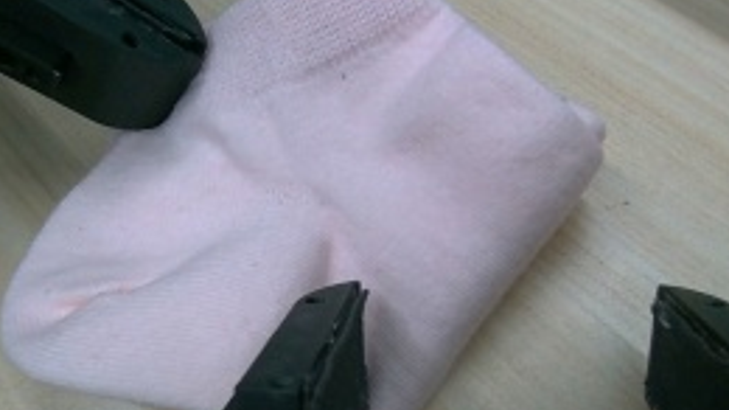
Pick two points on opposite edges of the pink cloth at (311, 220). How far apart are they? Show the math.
True size ~ 7.3 cm
Endpoints: (161, 403), (470, 29)
Size in the image = sqrt((470 - 161)**2 + (403 - 29)**2) = 485 px
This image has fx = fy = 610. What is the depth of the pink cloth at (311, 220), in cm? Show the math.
Depth = focal length * true size / size in the image = 610 * 7.3 / 485 = 9.2 cm
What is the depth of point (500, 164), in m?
0.094
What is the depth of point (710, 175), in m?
0.127
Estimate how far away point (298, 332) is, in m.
0.075
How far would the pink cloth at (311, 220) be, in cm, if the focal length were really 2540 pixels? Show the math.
Depth = focal length * true size / size in the image = 2540 * 7.3 / 485 = 38.2 cm
